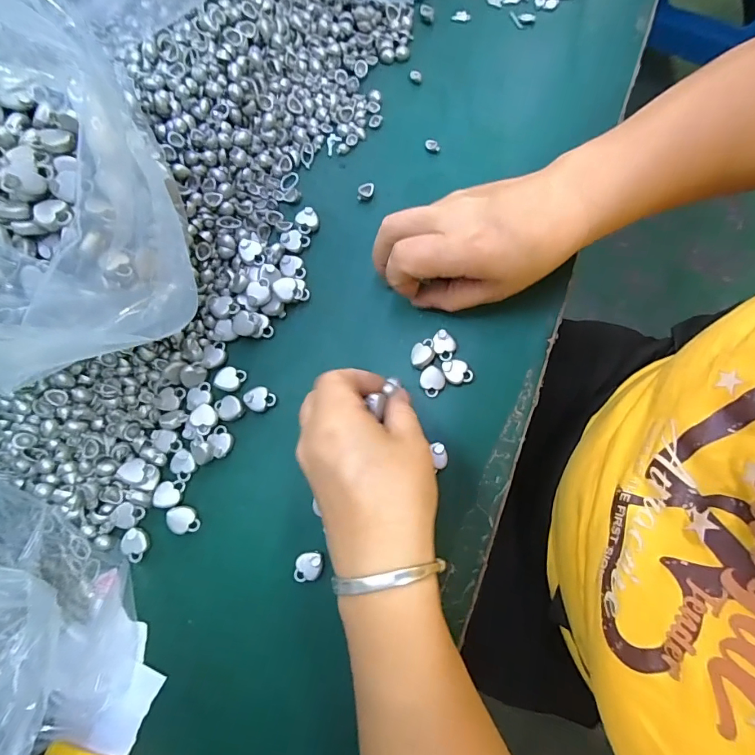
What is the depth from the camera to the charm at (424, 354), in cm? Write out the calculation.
Edge pixels: (423, 340), (423, 369)
True span across the view ≈ 1.9 cm
Span in the image = 369 − 340 = 29 px
Focal length ≈ 430 px
Depth = focal length × true span ÷ span in the image = 430 × 1.9 ÷ 29 = 28.2 cm
